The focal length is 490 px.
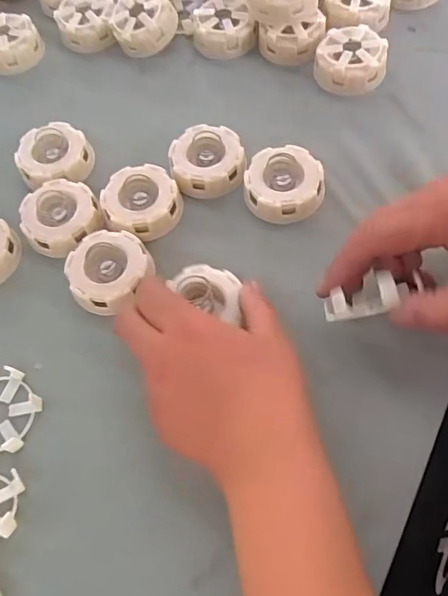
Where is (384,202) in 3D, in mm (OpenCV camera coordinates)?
(125, -75, 385)

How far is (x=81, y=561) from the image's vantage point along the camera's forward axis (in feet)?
0.95

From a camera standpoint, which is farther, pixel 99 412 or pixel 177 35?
pixel 177 35

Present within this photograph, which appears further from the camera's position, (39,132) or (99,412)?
(39,132)

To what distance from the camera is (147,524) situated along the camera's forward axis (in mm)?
298

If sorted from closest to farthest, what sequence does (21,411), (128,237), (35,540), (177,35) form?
(35,540), (21,411), (128,237), (177,35)

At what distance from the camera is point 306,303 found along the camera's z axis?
353mm

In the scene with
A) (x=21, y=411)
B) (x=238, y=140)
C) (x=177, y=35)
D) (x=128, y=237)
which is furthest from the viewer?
(x=177, y=35)

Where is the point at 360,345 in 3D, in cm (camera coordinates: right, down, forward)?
(9.3, 3.2, 33.4)

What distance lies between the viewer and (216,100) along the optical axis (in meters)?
0.44

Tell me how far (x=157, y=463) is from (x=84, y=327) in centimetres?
11.2

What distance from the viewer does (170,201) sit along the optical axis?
1.244ft

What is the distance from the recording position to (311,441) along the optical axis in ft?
0.85

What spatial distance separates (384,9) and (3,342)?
434 millimetres

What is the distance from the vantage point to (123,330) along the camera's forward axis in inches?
12.04

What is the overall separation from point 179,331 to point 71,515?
0.452 feet

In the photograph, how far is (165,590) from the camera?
279 millimetres

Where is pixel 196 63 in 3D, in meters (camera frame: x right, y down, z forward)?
(-0.026, -0.222, 0.469)

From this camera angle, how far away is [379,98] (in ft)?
1.41

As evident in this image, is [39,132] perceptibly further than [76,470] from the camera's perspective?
Yes

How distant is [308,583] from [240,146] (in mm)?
311

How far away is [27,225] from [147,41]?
21.6cm

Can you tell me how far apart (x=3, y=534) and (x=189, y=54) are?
0.43 m
